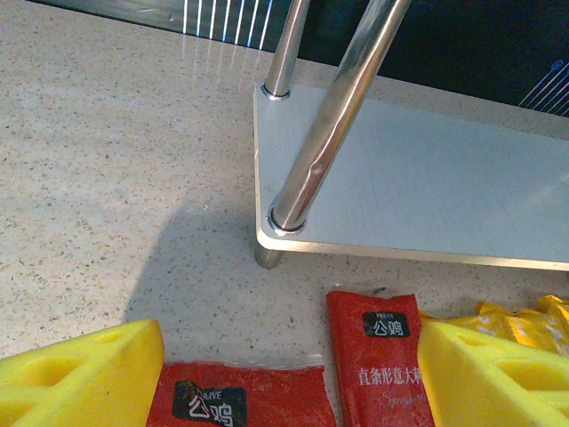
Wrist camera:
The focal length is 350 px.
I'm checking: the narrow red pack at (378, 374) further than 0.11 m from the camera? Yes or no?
yes
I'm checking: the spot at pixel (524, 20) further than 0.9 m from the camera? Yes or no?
no
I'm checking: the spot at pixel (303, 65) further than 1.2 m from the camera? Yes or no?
no
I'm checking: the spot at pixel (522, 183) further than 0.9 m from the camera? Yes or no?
no
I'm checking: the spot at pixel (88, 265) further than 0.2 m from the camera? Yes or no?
yes
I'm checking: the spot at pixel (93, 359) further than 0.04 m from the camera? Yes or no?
yes
